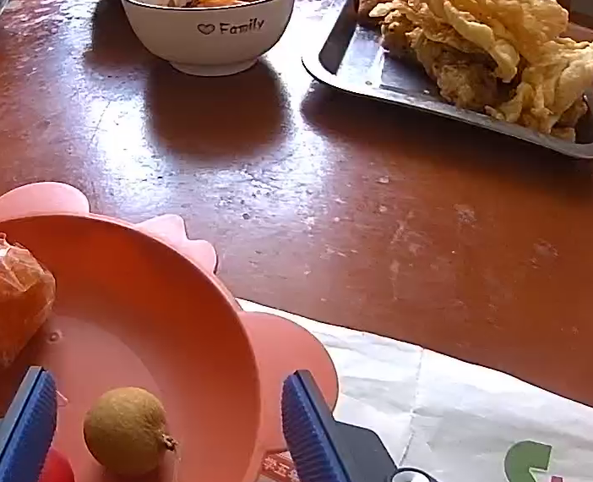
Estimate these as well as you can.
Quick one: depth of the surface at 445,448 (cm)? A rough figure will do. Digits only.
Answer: 16
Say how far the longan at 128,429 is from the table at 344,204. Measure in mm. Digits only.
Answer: 148
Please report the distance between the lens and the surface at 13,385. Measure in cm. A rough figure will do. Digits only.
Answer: 16
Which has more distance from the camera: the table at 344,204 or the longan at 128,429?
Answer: table
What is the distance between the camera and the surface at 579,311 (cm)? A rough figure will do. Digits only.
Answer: 21
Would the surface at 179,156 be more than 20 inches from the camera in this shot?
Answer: nope
